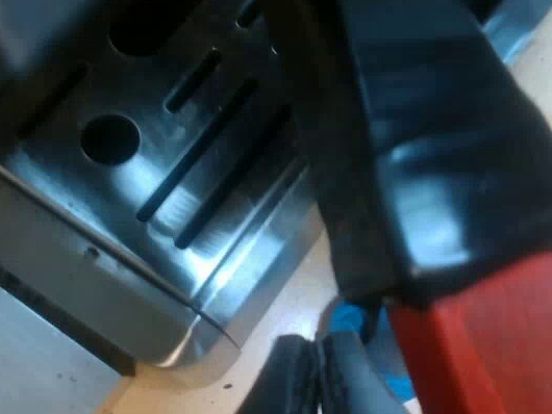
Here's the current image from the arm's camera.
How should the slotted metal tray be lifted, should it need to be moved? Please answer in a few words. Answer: Keep it level, gripping its edges.
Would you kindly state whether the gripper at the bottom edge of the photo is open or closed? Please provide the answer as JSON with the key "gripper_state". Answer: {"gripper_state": "closed"}
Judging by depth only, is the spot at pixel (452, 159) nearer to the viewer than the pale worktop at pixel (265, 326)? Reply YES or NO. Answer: YES.
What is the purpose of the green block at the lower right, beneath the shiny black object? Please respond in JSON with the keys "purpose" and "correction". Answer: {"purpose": null, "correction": "The block at the lower right is red, not green, and its purpose is not clear from the photo."}
